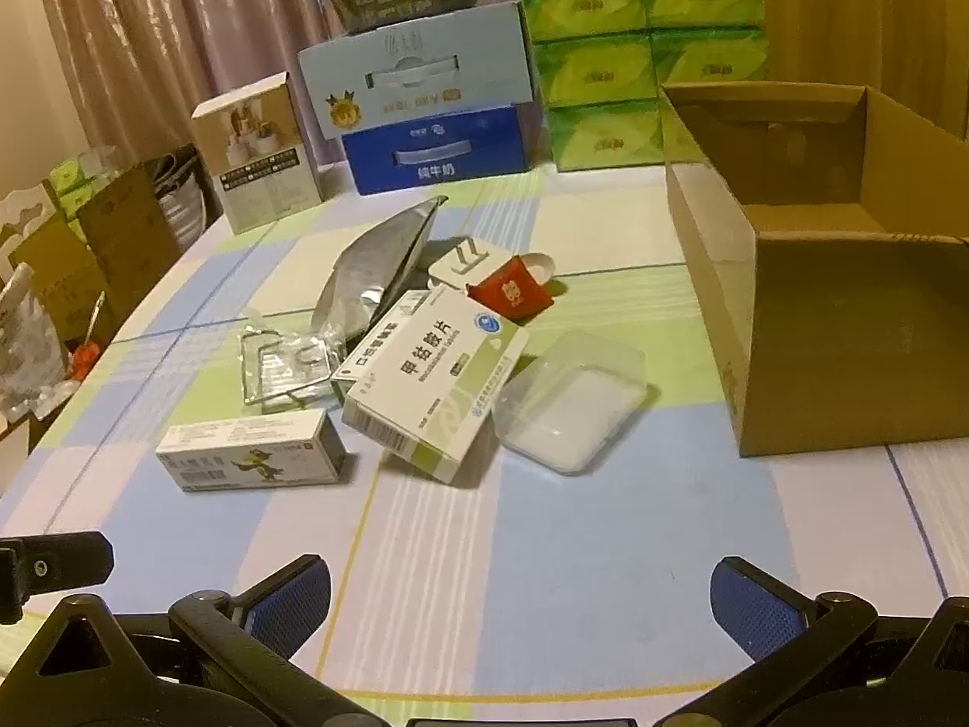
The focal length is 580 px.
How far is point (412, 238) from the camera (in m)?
0.462
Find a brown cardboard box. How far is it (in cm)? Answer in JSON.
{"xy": [887, 289], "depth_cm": 21.6}
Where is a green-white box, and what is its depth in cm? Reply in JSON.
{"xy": [602, 67], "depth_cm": 54.3}
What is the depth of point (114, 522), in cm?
33.3
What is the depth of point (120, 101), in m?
1.392
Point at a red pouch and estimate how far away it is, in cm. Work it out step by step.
Position in the image: (512, 292)
Edge pixels: (494, 272), (523, 318)
Size in the image = √((523 - 494)² + (318 - 272)²) = 54 px
Real size ≈ 4.1 cm
Distance = focal length × real size / size in the image = 580 × 4.1 / 54 = 44.0 cm
